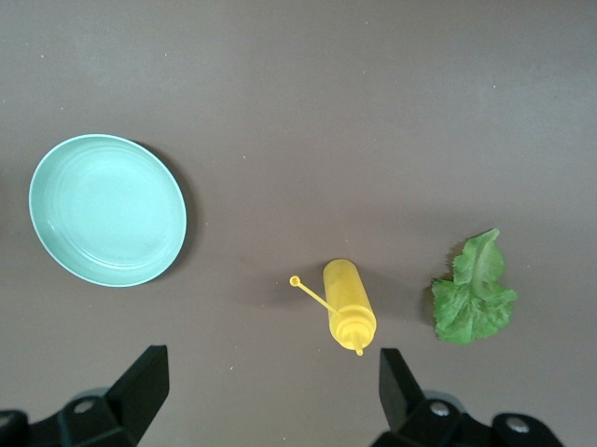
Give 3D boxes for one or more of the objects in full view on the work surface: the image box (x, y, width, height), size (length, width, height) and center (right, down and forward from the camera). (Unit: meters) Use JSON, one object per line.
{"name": "yellow squeeze bottle", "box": [290, 259, 87, 97], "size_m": [0.082, 0.045, 0.155], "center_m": [0.037, 0.075, 0.421]}
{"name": "turquoise plate", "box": [29, 135, 158, 152], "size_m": [0.194, 0.189, 0.023], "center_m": [-0.245, -0.013, 0.470]}
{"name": "green lettuce leaf", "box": [432, 229, 85, 116], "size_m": [0.150, 0.108, 0.026], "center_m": [0.235, 0.094, 0.490]}

